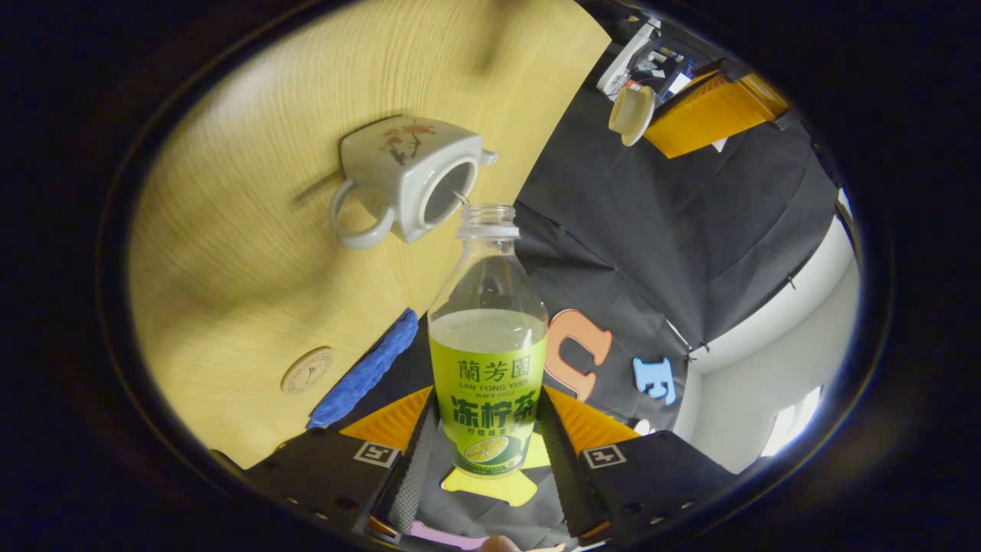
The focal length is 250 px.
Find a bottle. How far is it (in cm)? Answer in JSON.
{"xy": [488, 315], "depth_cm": 10.0}
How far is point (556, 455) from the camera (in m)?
0.076
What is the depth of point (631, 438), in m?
0.064
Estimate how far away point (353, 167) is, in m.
0.107
